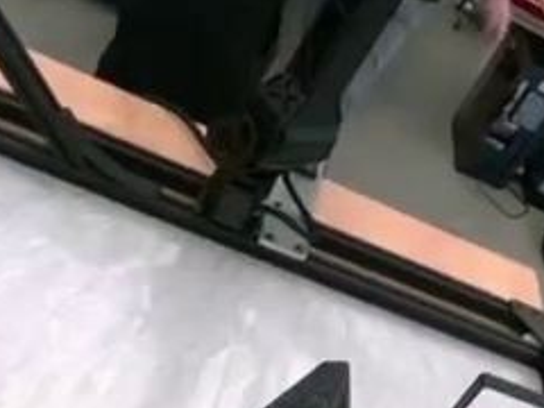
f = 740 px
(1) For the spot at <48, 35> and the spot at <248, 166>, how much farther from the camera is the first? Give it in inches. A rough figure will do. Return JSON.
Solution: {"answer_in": 70}
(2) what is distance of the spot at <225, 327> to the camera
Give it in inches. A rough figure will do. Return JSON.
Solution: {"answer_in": 24}
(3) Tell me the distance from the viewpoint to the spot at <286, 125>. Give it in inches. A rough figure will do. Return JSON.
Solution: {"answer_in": 24}
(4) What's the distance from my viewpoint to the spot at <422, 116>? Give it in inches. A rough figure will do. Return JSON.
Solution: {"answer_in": 123}
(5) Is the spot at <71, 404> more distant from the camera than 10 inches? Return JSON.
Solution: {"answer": true}
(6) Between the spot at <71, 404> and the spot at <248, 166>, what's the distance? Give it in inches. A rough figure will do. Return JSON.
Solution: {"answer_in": 10}
